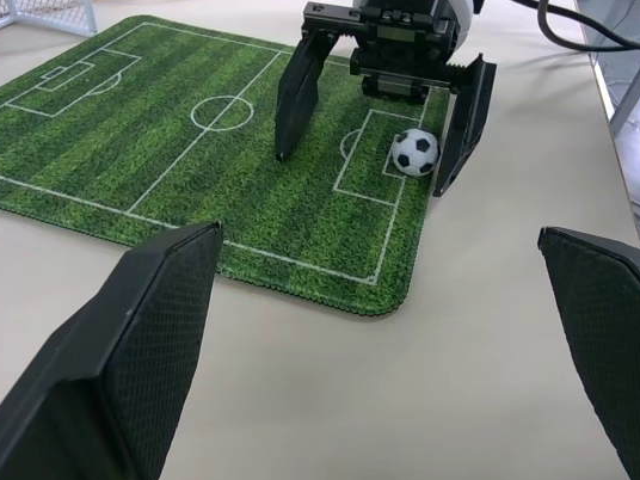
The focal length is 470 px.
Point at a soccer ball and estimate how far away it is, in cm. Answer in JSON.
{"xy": [414, 148], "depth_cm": 21.8}
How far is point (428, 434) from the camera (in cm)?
13.5
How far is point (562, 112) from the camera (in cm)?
29.1
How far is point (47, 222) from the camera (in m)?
0.184
